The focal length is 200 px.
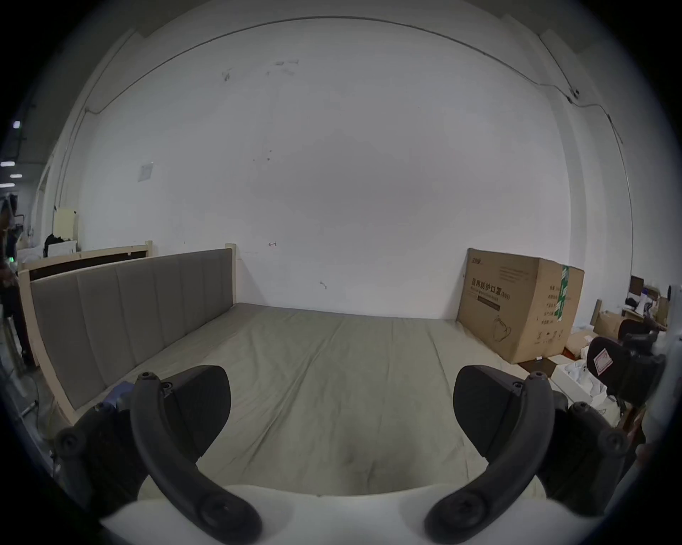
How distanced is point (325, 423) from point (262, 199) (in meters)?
1.193

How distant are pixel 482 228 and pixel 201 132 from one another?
2187mm

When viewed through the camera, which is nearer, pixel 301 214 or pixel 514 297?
pixel 514 297

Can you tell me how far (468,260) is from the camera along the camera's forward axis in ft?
3.856

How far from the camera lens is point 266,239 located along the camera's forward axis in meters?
1.180

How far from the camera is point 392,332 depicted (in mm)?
1004

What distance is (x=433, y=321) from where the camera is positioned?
118.5 cm

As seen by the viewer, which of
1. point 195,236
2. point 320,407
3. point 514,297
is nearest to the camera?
point 320,407

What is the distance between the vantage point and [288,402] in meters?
0.471

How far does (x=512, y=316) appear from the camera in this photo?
72.0cm

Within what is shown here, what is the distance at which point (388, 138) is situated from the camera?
106.1cm

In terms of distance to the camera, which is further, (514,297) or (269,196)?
(269,196)

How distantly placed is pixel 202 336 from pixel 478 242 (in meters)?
1.671

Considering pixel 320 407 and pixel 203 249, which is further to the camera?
pixel 203 249

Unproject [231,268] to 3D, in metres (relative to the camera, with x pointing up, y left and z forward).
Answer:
(0.034, 0.679, 1.128)

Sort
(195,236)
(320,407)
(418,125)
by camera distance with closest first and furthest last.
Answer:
(320,407) < (418,125) < (195,236)

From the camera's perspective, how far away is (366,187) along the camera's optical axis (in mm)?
1118

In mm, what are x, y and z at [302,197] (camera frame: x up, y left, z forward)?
(451, 234, 1136)

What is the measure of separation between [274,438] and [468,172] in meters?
1.633

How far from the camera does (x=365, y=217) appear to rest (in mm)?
1148

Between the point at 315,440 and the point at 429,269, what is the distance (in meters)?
1.117

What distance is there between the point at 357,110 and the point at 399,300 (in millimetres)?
1275

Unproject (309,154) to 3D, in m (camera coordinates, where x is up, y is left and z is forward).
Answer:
(0.729, 0.194, 1.091)
